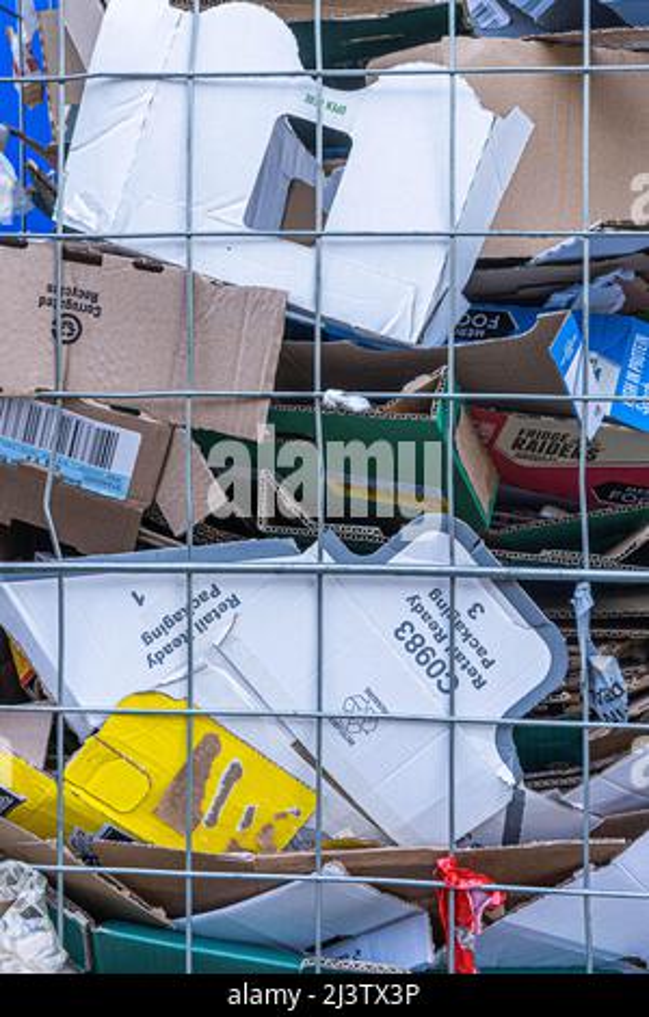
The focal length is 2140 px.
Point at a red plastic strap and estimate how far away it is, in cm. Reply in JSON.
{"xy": [466, 909], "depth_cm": 161.6}
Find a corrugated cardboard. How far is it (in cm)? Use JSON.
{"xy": [355, 866], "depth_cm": 163.9}
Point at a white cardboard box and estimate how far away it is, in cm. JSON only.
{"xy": [301, 914], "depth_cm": 164.7}
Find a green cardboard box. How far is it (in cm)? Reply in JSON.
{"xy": [377, 459], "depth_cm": 167.3}
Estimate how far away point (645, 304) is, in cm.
174.6
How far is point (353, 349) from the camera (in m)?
1.682
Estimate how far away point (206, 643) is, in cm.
165.9
